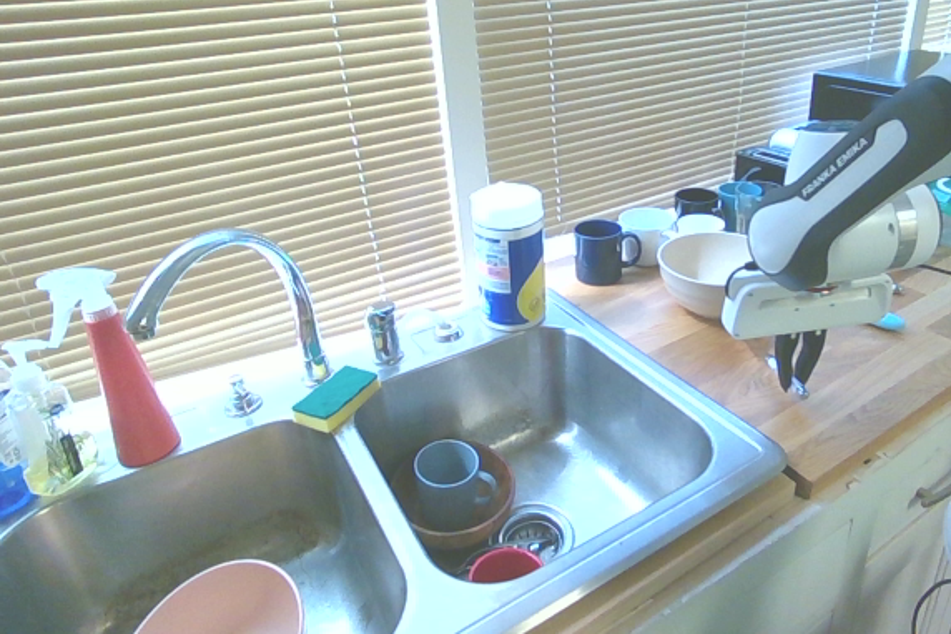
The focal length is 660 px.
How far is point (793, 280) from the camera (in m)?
0.59
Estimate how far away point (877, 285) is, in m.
0.76
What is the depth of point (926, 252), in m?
0.61
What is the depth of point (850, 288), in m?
0.76
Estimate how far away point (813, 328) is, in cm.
77.4
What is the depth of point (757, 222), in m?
0.61
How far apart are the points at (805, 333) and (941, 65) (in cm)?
41.0
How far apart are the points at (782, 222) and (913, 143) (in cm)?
14.0
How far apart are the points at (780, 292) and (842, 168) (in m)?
0.26
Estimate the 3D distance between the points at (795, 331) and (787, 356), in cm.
4.0
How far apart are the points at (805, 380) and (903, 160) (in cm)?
42.4
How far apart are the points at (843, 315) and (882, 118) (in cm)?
35.5
